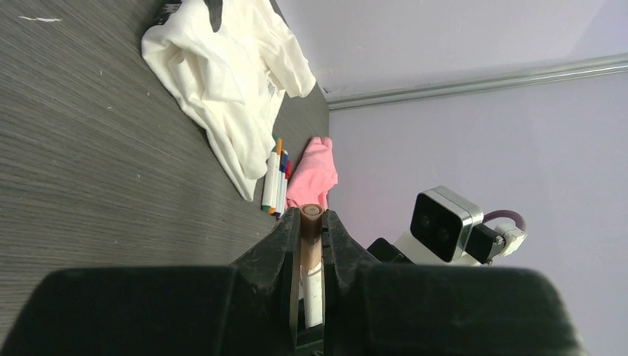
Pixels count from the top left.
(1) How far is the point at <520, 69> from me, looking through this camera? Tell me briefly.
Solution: Approximately 77.7 cm.
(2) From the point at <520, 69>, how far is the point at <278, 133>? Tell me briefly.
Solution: Roughly 64.5 cm in a straight line.
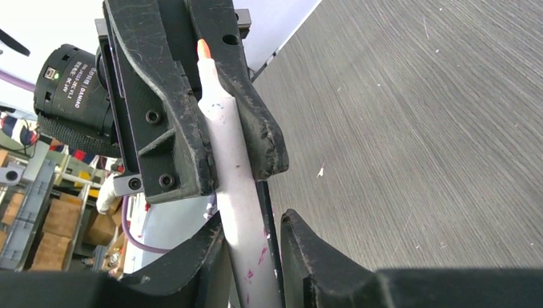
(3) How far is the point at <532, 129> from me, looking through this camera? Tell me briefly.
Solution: Approximately 27.3 cm.
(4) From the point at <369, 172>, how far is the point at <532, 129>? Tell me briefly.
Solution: Roughly 15.1 cm in a straight line.
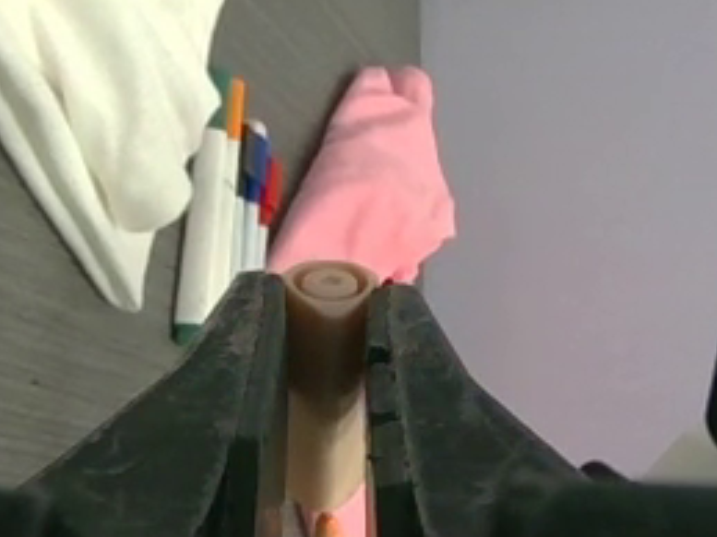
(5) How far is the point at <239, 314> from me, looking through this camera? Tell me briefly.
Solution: Approximately 13.5 cm.
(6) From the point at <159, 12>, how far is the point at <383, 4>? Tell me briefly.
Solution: Roughly 39.0 cm in a straight line.
